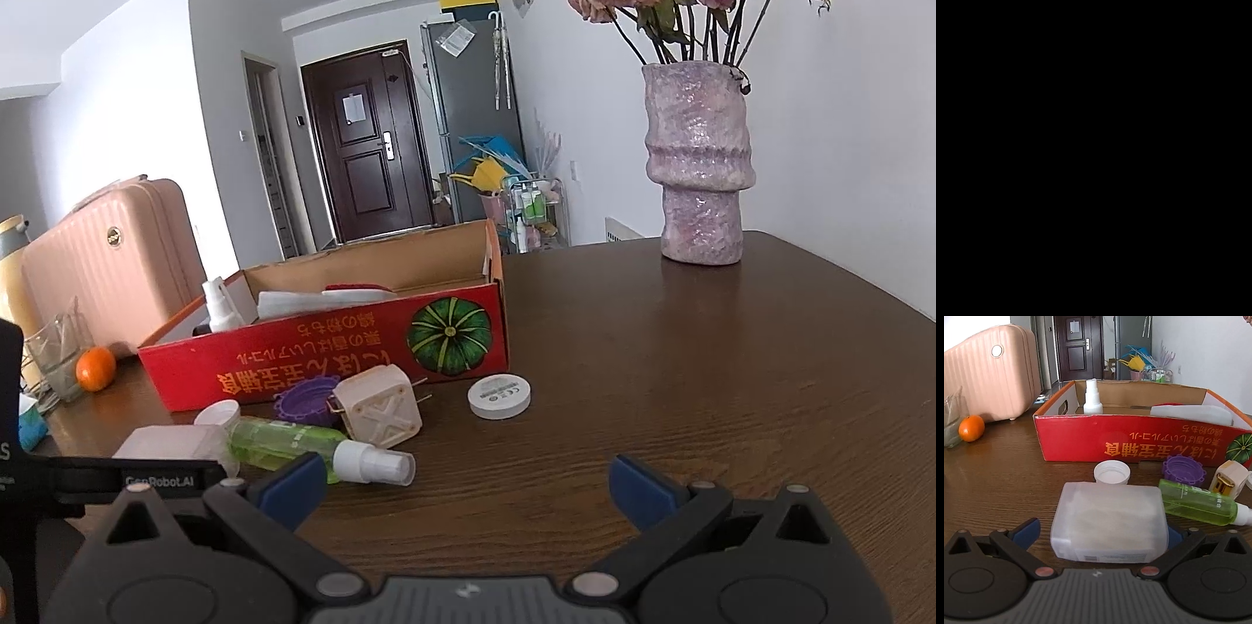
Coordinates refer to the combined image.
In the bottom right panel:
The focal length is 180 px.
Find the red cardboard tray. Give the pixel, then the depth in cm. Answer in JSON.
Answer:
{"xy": [1147, 439], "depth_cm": 21.1}

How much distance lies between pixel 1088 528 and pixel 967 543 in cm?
7.8

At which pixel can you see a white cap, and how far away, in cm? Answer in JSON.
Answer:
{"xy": [1111, 472], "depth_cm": 20.5}

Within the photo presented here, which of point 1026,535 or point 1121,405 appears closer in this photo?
point 1026,535

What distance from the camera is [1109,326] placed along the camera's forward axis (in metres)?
3.29

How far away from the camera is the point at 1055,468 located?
0.24 metres

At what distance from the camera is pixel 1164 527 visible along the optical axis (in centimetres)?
11.3

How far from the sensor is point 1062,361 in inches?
154.09

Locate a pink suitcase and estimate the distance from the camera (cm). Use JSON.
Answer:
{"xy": [983, 379], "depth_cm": 30.6}

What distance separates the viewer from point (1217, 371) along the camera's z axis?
85.2 cm

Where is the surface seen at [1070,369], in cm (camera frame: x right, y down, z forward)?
(-69.6, -256.1, 405.1)

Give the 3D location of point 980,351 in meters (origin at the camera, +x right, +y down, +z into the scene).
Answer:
(-0.249, -0.255, 0.261)

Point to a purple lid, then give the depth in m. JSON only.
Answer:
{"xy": [1183, 470], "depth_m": 0.194}

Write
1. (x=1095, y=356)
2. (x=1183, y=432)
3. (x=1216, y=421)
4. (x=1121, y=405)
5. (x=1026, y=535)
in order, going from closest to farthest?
(x=1026, y=535), (x=1216, y=421), (x=1183, y=432), (x=1121, y=405), (x=1095, y=356)

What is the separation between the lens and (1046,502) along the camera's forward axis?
0.632ft

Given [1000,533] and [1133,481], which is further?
[1133,481]

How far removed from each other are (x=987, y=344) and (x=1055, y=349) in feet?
14.49

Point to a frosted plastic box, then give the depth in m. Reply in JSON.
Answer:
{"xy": [1109, 521], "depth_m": 0.120}

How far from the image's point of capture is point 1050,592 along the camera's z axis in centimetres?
4.6

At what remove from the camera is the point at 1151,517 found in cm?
12.0

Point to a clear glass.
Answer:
(946, 422)

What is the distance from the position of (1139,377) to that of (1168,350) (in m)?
0.58

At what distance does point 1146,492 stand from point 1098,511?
42 millimetres
